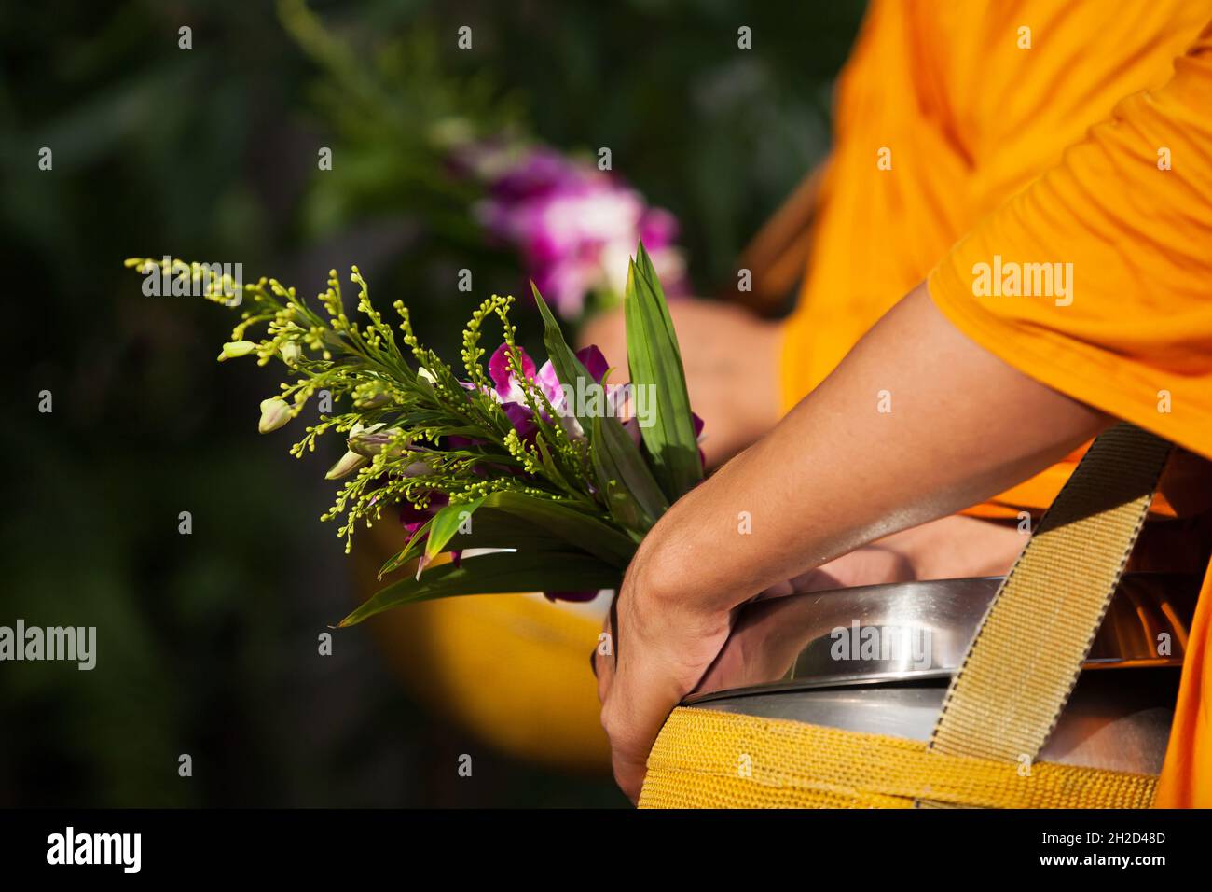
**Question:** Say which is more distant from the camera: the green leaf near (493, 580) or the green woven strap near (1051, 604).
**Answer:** the green leaf

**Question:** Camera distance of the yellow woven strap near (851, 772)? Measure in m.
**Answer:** 0.791 meters

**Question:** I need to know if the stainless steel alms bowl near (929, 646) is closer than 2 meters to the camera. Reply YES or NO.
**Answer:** YES

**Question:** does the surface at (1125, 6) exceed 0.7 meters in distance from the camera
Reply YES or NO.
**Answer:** YES

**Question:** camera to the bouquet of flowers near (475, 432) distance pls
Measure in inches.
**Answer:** 35.1 inches

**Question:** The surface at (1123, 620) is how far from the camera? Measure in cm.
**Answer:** 81.7 centimeters

